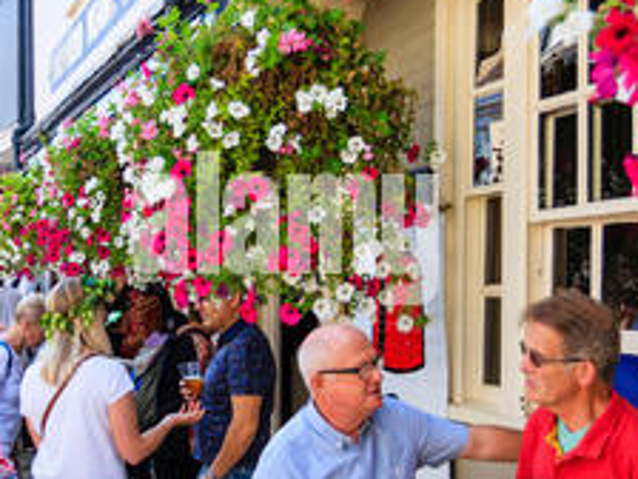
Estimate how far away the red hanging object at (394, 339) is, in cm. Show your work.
Endpoints: (397, 314), (397, 374)
True size ≈ 26.8 cm
Apparent size = 374 - 314 = 60 px
Focal length ≈ 990 px
Distance from the camera = focal length * true size / apparent size = 990 * 26.8 / 60 = 442.2 cm
